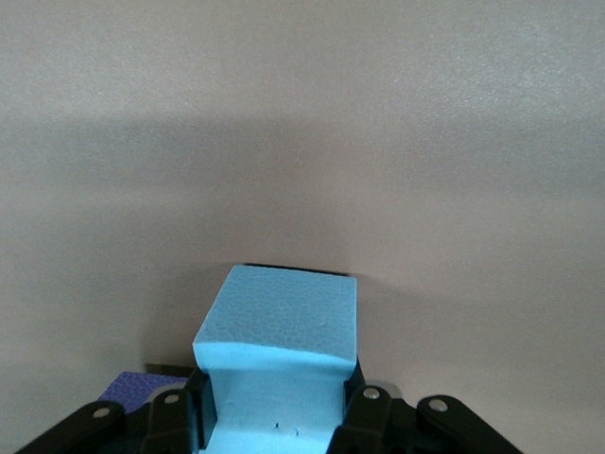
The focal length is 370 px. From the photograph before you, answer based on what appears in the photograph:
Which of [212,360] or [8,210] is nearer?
[212,360]

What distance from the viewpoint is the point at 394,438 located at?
10.3 cm

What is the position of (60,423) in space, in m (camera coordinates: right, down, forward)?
(-0.068, 0.055, 0.102)

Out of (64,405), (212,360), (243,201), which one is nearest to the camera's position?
(212,360)

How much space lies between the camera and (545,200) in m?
0.161

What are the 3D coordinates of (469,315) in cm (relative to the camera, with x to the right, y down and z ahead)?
(8.1, 4.3, 18.0)

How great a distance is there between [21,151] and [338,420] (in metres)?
0.189

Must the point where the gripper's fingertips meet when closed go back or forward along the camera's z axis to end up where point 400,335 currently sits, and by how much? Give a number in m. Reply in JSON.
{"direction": "forward", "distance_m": 0.022}

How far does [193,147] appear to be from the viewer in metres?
0.168

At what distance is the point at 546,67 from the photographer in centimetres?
14.6

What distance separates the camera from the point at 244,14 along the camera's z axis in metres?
0.150

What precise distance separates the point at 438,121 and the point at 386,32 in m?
0.042

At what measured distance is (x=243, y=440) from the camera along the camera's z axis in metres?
0.132

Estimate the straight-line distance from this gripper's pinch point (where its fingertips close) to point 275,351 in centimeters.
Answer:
4.7

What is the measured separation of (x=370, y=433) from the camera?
0.294ft

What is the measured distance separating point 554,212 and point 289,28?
14.0 cm

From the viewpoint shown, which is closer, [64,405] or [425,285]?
[425,285]

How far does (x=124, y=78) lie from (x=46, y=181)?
0.219 ft

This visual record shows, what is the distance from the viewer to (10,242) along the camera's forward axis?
191mm

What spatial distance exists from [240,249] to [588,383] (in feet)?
0.619

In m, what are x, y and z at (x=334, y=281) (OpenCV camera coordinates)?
(0.013, 0.024, 0.166)

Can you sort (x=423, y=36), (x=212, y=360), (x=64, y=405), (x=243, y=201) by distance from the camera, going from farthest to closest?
(x=64, y=405) > (x=243, y=201) > (x=423, y=36) > (x=212, y=360)

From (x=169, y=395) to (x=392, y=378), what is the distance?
4.83 inches

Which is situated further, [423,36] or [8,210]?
[8,210]

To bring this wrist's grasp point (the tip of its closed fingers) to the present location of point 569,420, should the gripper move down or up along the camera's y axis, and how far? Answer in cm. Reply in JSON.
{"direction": "down", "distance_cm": 4.2}

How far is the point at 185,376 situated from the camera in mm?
205

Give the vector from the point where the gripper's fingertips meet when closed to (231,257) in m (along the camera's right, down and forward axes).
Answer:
(-0.026, -0.045, 0.017)
